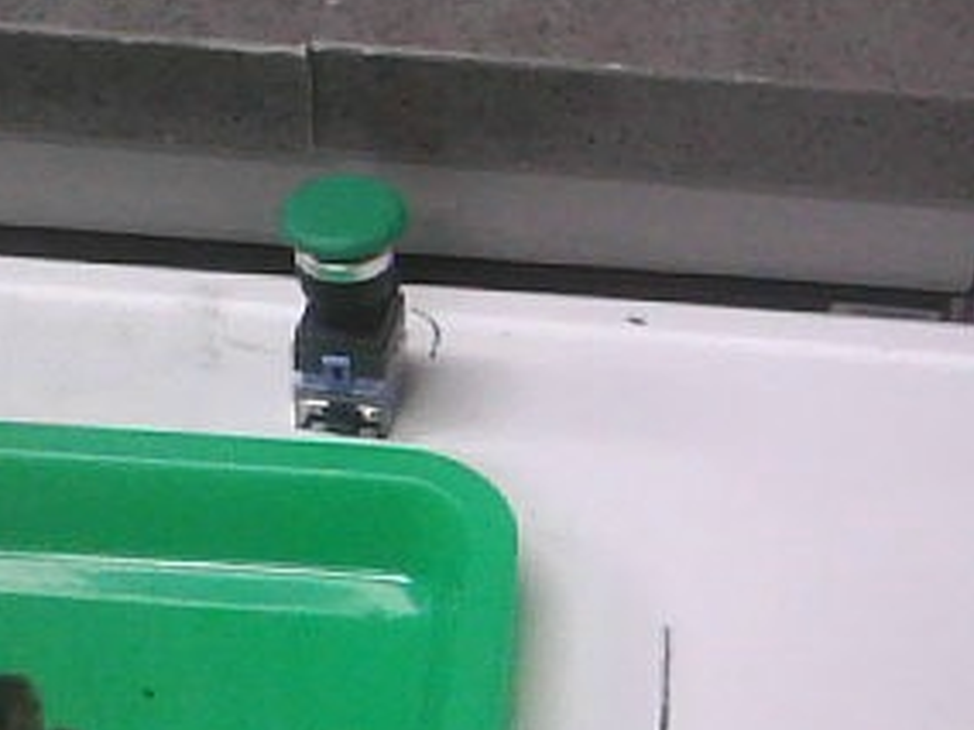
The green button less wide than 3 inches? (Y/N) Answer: Y.
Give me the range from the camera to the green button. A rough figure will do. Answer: About 19 inches.
